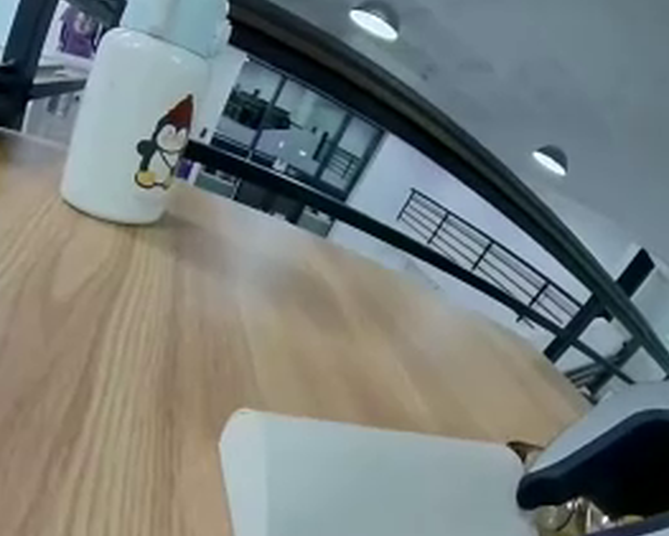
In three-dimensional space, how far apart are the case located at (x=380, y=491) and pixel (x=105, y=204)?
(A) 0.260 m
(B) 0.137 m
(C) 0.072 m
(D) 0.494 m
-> A
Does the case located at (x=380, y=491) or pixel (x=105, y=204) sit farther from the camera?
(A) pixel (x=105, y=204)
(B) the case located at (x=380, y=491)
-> A
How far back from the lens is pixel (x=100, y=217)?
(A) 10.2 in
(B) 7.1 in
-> A
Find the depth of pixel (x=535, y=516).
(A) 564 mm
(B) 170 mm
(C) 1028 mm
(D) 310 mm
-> B
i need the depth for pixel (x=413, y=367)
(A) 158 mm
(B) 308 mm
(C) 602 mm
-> B
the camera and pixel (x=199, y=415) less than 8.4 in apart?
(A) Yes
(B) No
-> A
